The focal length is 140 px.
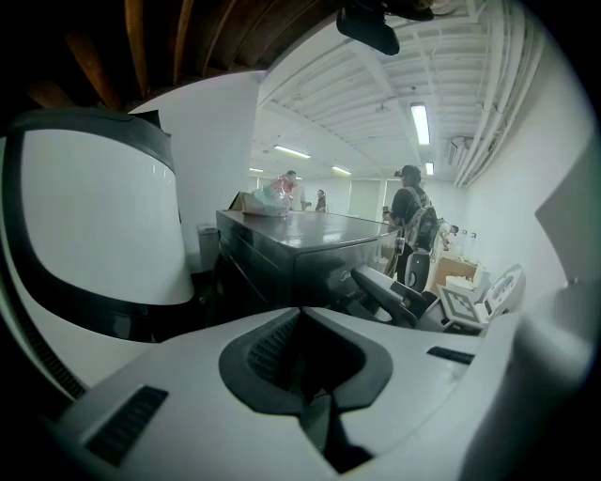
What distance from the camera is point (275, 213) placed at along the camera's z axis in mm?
478

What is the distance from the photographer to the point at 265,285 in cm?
19.3

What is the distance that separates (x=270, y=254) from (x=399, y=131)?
136.67 inches

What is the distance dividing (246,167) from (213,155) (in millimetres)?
397

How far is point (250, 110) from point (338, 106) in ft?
4.948

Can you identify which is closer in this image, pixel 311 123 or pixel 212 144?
pixel 212 144

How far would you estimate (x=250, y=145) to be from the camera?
145.0 centimetres

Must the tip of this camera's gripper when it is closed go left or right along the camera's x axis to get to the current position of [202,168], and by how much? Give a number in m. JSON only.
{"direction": "left", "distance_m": 0.983}

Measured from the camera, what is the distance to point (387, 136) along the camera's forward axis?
241.7 centimetres

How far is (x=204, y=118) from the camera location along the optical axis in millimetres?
1006

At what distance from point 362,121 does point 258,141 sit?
2.644m

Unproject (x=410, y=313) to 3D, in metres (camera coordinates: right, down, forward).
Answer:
(0.133, 0.091, 0.130)

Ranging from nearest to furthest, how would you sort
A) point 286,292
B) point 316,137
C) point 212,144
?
point 286,292
point 212,144
point 316,137

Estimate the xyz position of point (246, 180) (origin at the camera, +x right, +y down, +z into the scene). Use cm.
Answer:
(-61.7, -66.7, 157.7)

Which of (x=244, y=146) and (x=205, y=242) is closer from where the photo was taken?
(x=205, y=242)

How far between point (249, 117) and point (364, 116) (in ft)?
6.625

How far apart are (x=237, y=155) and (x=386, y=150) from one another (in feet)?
12.219

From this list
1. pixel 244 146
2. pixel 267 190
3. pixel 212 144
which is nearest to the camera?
pixel 267 190

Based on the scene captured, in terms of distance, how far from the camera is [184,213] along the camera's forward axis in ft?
4.072

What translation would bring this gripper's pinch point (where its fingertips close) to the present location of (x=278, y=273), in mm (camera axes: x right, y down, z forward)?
(-32, -10, 54)

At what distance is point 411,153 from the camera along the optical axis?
107.18 inches

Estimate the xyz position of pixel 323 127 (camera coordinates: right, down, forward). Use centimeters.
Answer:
(54.1, -236.1, 260.1)

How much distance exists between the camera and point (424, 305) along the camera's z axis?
12.9 cm

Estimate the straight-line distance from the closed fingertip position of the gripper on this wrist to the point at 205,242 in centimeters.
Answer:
115.2

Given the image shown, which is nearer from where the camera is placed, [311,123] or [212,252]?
[212,252]

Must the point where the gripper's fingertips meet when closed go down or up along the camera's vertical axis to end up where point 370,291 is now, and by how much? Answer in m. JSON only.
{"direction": "down", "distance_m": 0.024}

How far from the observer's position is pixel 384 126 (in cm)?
207.9
